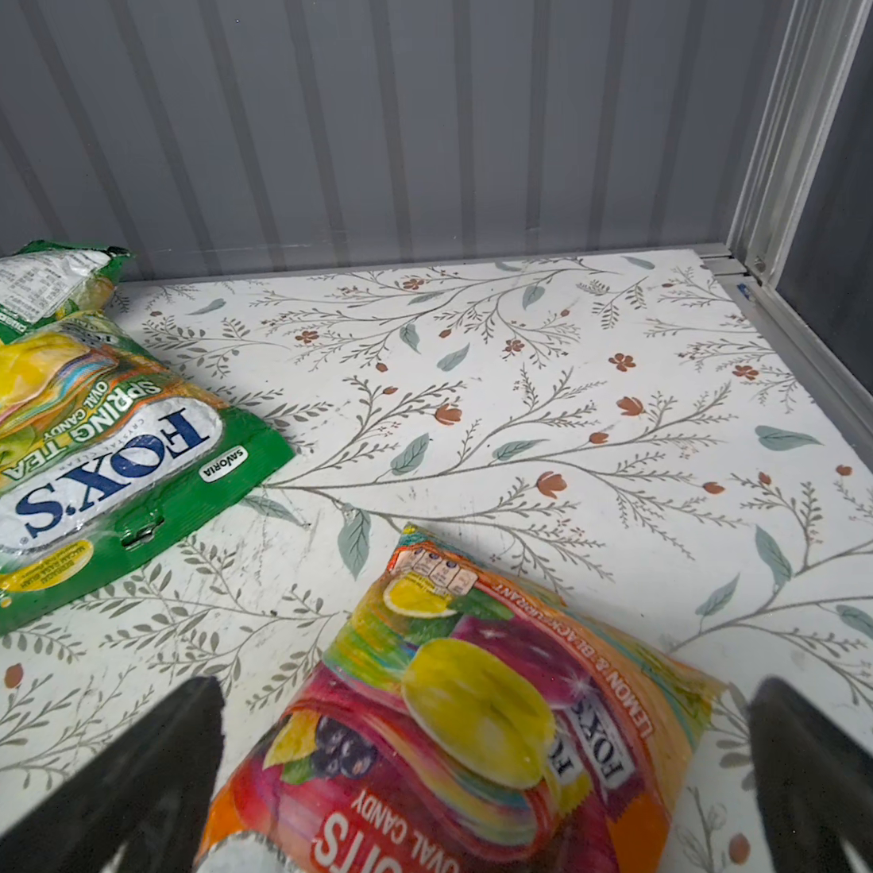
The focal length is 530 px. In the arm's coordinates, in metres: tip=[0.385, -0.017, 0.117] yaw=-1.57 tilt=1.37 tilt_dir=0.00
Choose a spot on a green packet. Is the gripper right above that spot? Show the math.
Green packet: at (71, 454)
Where the gripper would land: (494, 846)
Error right in the image: about -0.191 m
Error up in the image: about 0.132 m
Image right, in the arm's axes = (cos(yaw), sin(yaw)) = (cos(-1.57), sin(-1.57)) = (0.001, -1.000)
Image up, in the arm's axes = (-sin(yaw), cos(yaw)) = (1.000, 0.001)
Move = error right * image right + error up * image up = -0.191 * (0.001, -1.000) + 0.132 * (1.000, 0.001) = (0.132, 0.191) m
Goal = tip + move = (0.385, -0.017) + (0.132, 0.191) = (0.517, 0.174) m
Distance to move = sqrt(0.132^2 + 0.191^2) = 0.232 m
Lined up (within 0.02 m)? 0.232 >= 0.02, so no
